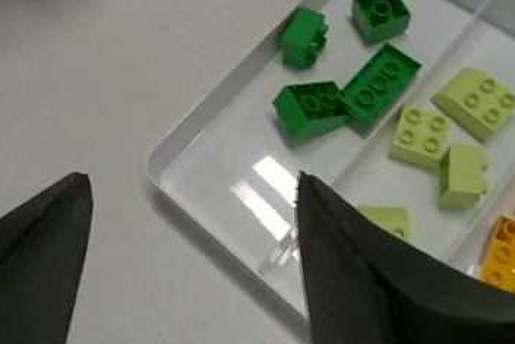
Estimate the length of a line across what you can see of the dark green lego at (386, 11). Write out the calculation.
True size ≈ 3.8 cm
Edge pixels: (357, 26), (403, 3)
Apparent size = √((403 − 357)² + (26 − 3)²) = 51 px
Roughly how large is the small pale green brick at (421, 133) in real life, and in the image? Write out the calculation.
True size ≈ 3.5 cm
Edge pixels: (413, 162), (428, 112)
Apparent size = √((428 − 413)² + (162 − 112)²) = 52 px
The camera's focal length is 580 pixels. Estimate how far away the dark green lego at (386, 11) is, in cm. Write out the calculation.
Distance from the camera = focal length × true size / apparent size = 580 × 3.8 / 51 = 43.2 cm
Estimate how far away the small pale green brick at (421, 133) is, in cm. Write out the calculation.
Distance from the camera = focal length × true size / apparent size = 580 × 3.5 / 52 = 39.0 cm
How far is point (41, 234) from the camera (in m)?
0.106
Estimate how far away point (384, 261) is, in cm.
8.9
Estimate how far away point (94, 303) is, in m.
0.380
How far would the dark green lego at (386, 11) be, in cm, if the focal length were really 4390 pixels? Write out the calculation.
Distance from the camera = focal length × true size / apparent size = 4390 × 3.8 / 51 = 327.1 cm
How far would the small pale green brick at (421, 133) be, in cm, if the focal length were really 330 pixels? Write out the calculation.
Distance from the camera = focal length × true size / apparent size = 330 × 3.5 / 52 = 22.2 cm
